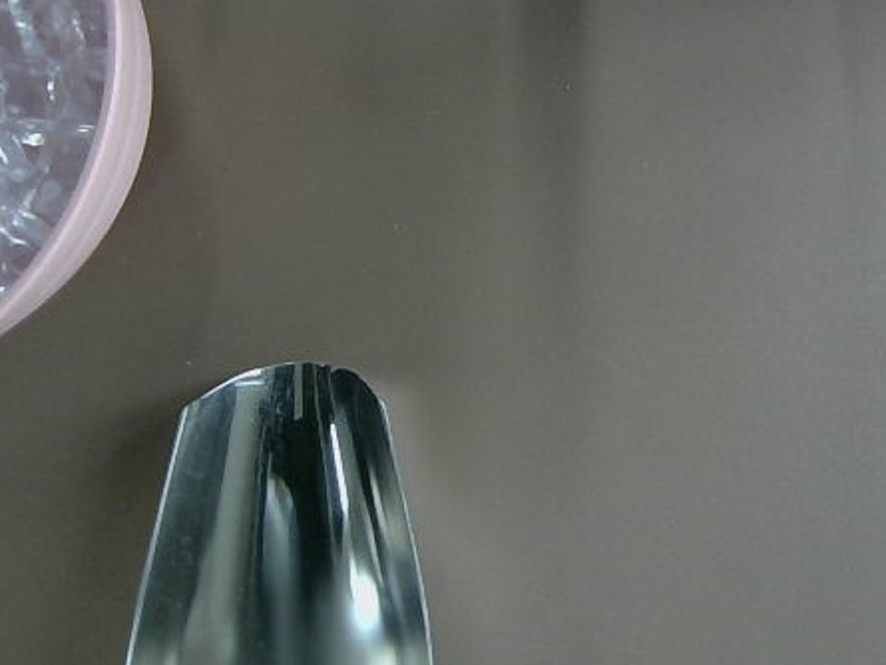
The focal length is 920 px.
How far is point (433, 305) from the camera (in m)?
0.338
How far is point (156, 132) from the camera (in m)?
0.342
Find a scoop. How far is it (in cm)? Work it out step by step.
Pixel: (281, 578)
Edge pixels: (156, 522), (407, 522)
Apparent size = 407 − 156 = 251 px
Actual size ≈ 8.3 cm
Depth = focal length × actual size ÷ apparent size = 920 × 8.3 ÷ 251 = 30.4 cm
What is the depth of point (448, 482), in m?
0.332
